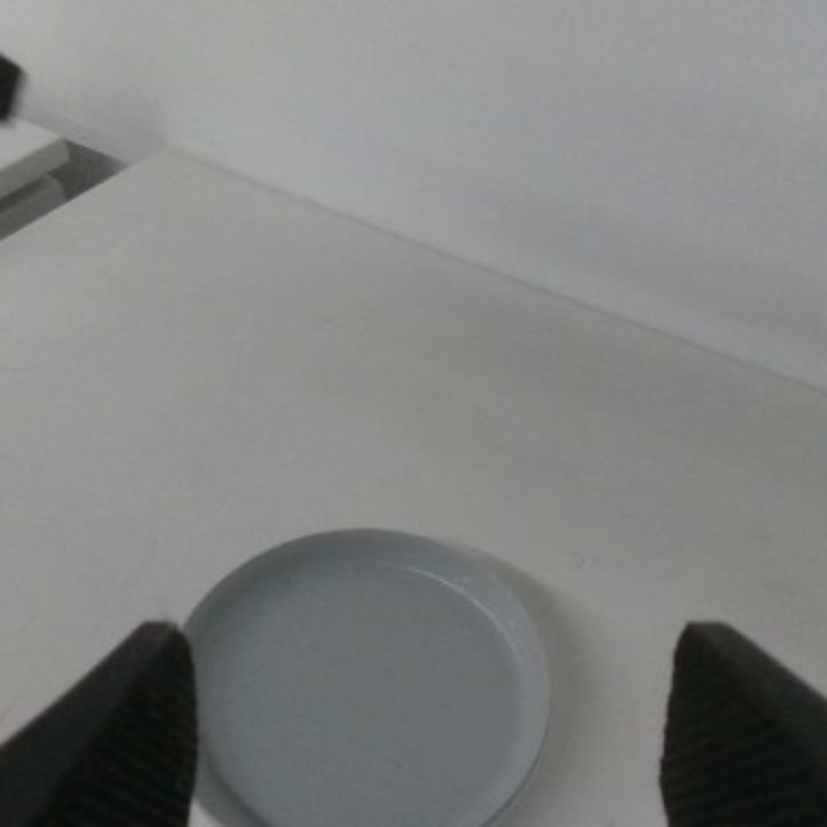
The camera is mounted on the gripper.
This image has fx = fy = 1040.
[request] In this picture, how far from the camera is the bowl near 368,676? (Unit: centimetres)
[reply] 52.5cm.
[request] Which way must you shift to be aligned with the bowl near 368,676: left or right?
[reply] Left for the bowl near 368,676.
